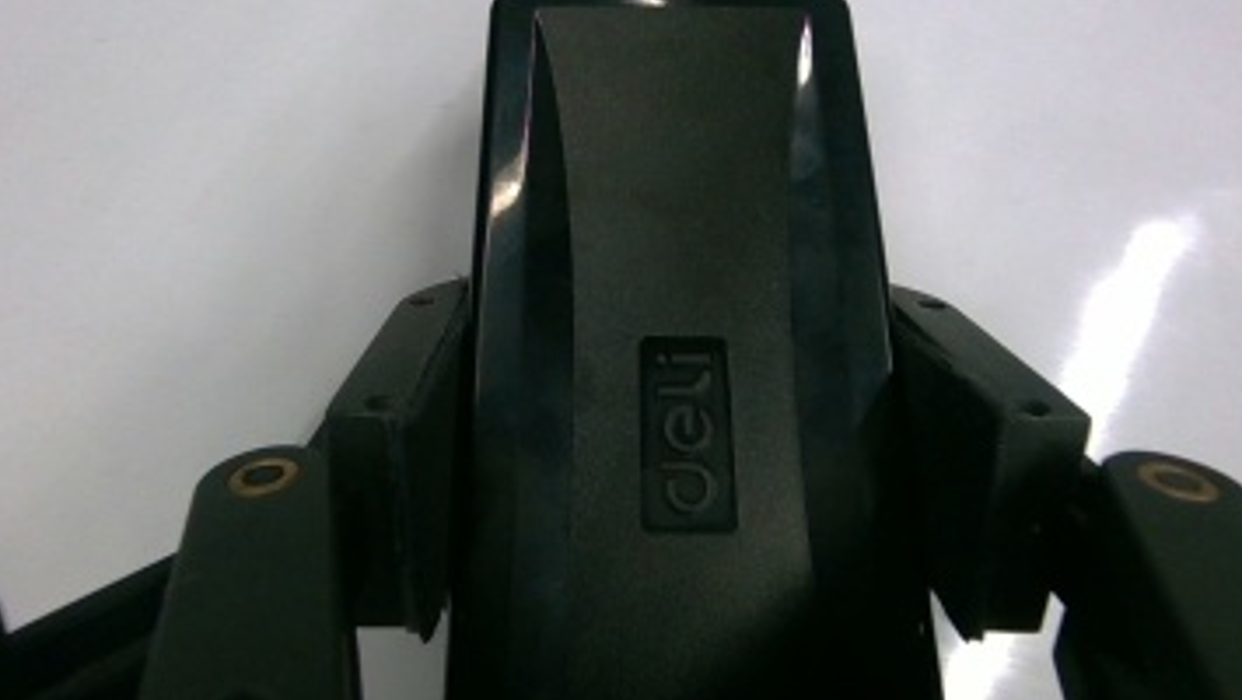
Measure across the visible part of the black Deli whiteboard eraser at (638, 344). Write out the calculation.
True span ≈ 4.4 cm
Edge pixels: (474, 344), (890, 344)
Span in pixels = 890 − 474 = 416 px
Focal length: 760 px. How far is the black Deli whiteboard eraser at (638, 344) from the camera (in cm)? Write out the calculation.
Distance from the camera = focal length × true span / span in pixels = 760 × 4.4 / 416 = 8.0 cm
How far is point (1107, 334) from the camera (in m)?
0.118
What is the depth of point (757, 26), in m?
0.095
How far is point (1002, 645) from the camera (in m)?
0.092
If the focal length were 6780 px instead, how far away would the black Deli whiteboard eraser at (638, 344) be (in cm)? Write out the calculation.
Distance from the camera = focal length × true span / span in pixels = 6780 × 4.4 / 416 = 71.7 cm
